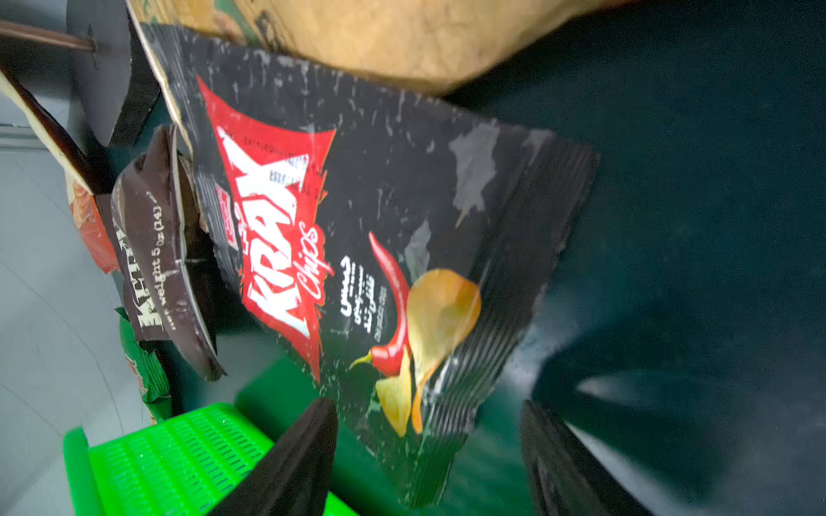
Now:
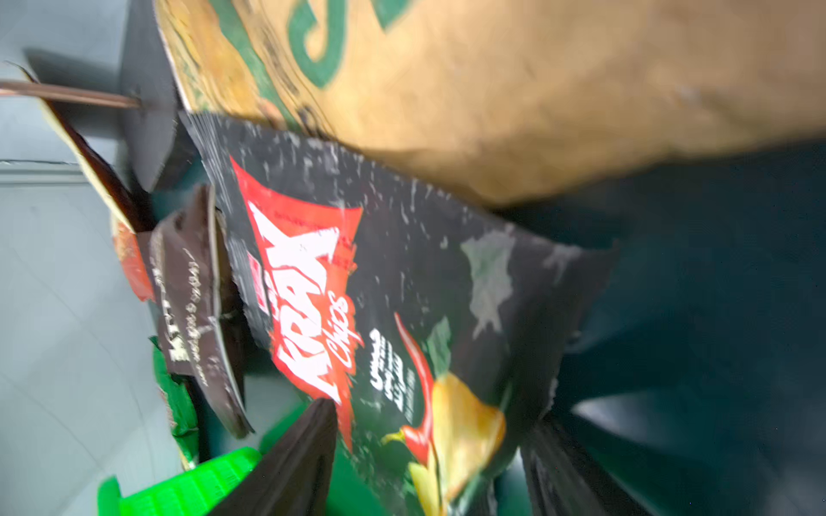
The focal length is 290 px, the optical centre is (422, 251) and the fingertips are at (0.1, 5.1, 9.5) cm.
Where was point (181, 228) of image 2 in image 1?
[143, 170]
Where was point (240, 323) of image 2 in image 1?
[210, 271]
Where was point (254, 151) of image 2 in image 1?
[222, 69]
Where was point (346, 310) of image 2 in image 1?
[316, 240]
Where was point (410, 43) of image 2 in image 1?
out of view
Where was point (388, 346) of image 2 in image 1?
[359, 271]
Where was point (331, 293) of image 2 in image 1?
[301, 223]
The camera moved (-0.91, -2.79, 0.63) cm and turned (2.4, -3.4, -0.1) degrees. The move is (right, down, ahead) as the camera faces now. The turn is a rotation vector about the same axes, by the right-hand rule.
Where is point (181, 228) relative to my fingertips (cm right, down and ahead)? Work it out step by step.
In image 1: (143, 170)
Lens distortion: small, but non-square pixels can throw off triangulation
Depth by eye ≈ 20.1 cm
Right of the camera ≈ -16.8 cm
Down from the camera ≈ -1.4 cm
Offset = (right, down, depth) - fingertips = (-16.8, -1.4, 20.1) - (0.1, 5.1, 9.5) = (-16.9, -6.5, 10.6) cm
Between the fingers? no
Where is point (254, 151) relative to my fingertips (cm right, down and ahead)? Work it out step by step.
In image 1: (222, 69)
Lens distortion: small, but non-square pixels can throw off triangulation
Depth by eye ≈ 12.2 cm
Right of the camera ≈ -7.1 cm
Down from the camera ≈ -3.9 cm
Offset = (right, down, depth) - fingertips = (-7.1, -3.9, 12.2) - (0.1, 5.1, 9.5) = (-7.2, -9.0, 2.7) cm
Between the fingers? no
